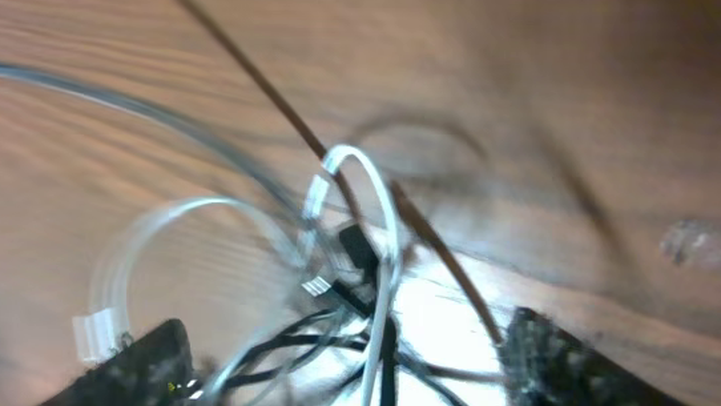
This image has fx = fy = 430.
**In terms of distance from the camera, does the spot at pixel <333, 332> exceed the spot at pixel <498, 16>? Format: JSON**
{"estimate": true}

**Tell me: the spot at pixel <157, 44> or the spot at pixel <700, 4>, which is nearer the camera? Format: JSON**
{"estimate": "spot at pixel <700, 4>"}

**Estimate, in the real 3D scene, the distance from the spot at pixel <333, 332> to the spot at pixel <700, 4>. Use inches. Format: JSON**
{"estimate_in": 7.6}

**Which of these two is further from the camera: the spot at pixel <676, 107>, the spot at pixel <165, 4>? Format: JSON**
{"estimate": "spot at pixel <165, 4>"}

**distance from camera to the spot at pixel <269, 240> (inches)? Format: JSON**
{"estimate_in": 8.8}

